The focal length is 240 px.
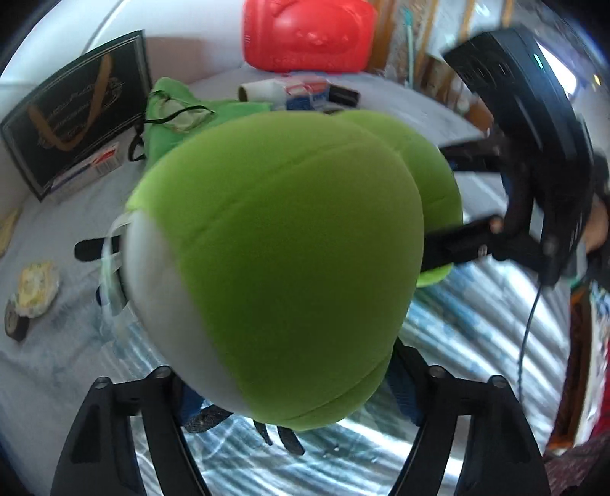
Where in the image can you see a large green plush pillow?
(282,244)

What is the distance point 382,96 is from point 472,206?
33.5 centimetres

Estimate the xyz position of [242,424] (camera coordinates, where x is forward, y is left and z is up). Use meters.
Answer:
(0.118, 0.036, -0.102)

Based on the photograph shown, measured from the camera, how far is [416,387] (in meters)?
0.071

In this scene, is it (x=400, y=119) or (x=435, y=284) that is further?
(x=400, y=119)

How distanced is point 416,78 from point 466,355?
1519 mm

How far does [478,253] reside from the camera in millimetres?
80

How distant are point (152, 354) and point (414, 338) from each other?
0.191 meters

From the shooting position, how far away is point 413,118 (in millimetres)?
358

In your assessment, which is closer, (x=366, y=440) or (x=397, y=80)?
(x=366, y=440)

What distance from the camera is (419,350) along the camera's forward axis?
0.494 feet

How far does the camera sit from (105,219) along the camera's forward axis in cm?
18.3

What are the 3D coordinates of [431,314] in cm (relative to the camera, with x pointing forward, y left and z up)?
(16.5, -10.5, -4.3)

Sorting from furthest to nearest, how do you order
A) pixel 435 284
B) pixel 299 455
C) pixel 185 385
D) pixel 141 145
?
pixel 141 145 → pixel 435 284 → pixel 299 455 → pixel 185 385

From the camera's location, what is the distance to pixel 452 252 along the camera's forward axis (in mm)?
86

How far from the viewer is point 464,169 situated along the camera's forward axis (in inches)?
5.41

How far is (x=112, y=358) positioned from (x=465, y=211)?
0.387m

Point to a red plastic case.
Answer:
(309, 34)

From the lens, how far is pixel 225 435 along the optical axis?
112mm
